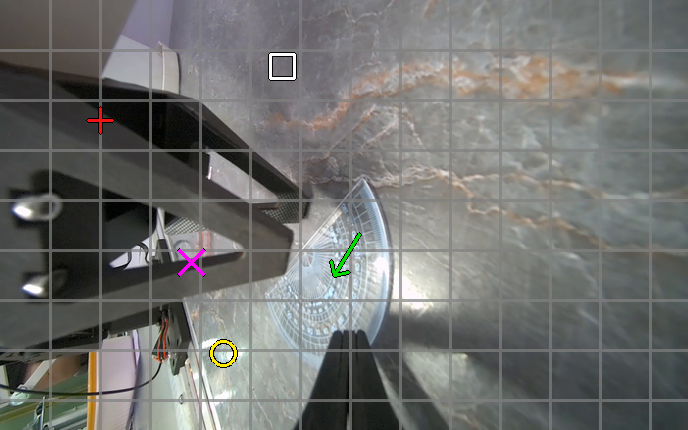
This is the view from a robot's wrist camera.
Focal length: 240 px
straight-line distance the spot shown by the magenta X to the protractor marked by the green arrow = 61 mm
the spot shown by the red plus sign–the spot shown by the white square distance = 117 mm
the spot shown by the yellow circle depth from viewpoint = 215 mm
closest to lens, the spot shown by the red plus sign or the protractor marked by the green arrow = The spot shown by the red plus sign
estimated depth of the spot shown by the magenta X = 80 mm
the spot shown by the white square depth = 157 mm
